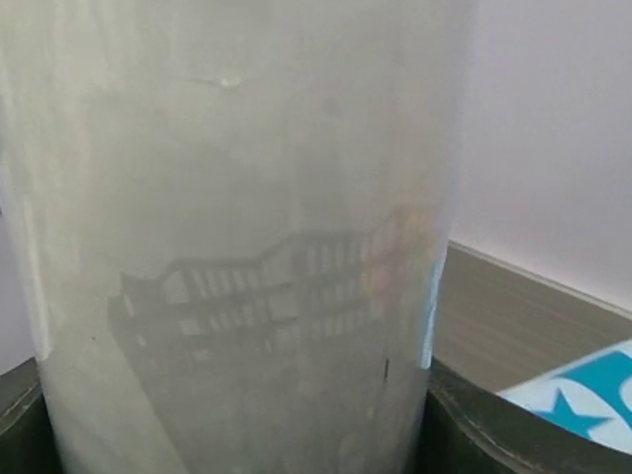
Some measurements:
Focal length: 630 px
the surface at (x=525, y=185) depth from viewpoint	75 cm.
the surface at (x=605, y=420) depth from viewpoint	53 cm.
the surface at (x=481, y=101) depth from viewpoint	76 cm.
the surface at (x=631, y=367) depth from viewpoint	58 cm.
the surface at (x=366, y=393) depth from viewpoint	8 cm.
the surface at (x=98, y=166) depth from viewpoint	6 cm.
